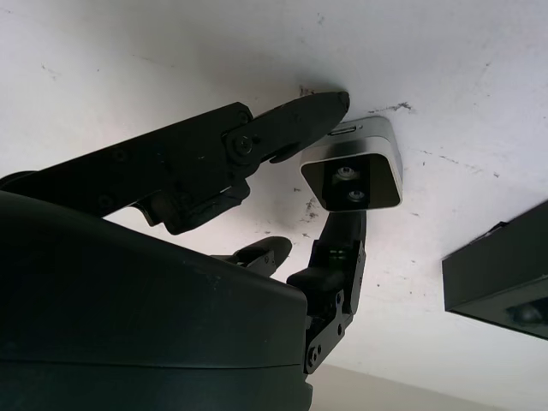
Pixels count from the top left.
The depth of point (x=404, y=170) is 0.18 metres.
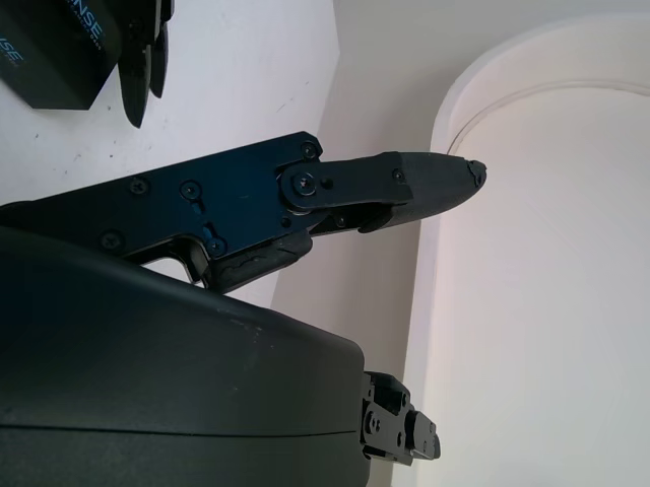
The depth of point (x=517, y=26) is 1.21 metres.
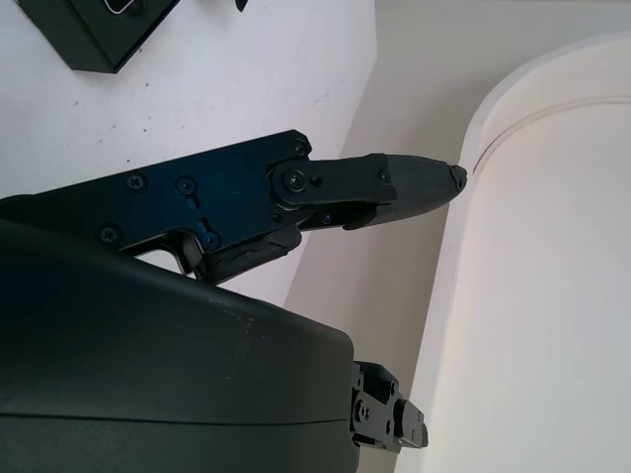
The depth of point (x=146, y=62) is 0.31 metres.
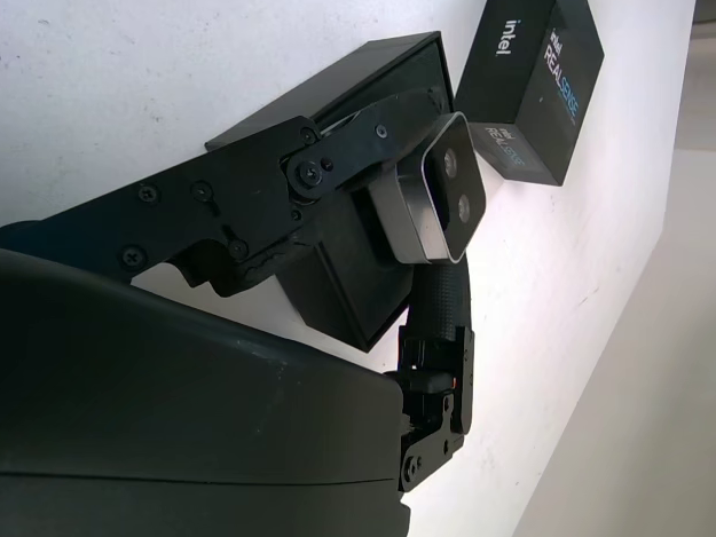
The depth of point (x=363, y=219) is 0.15 metres.
